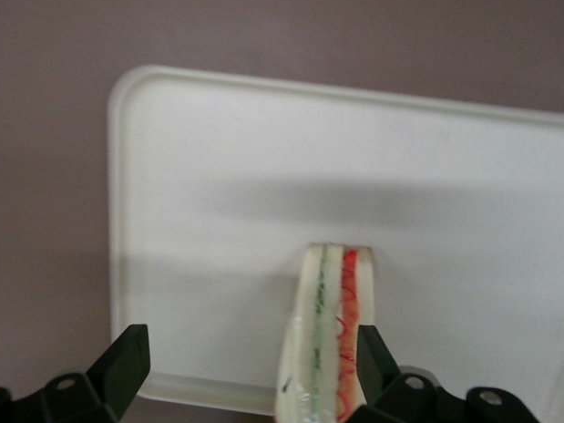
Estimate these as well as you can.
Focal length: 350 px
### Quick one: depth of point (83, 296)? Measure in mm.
The depth is 291 mm.

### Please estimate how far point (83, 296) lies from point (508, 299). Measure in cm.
33.9 cm or so.

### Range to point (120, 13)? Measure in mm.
236 mm from the camera.

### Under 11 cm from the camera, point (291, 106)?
no

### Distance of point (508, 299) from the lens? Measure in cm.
Somewhere near 26.6 cm.

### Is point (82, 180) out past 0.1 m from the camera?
yes

